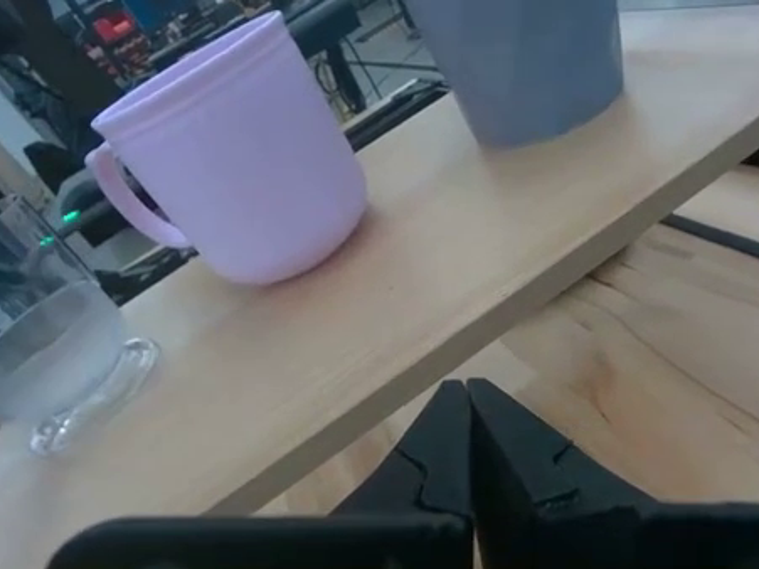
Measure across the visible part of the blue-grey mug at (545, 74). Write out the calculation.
Physical size ~ 7.8 cm
Edge pixels: (443, 74), (623, 74)
Size in pixels = 623 - 443 = 180 px
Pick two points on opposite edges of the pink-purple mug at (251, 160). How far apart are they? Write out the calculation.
Physical size ~ 10.2 cm
Edge pixels: (134, 224), (334, 115)
Size in pixels = sqrt((334 - 134)**2 + (224 - 115)**2) = 228 px
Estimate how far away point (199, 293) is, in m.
0.277
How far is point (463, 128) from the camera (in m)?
0.289
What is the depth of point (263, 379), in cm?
19.6
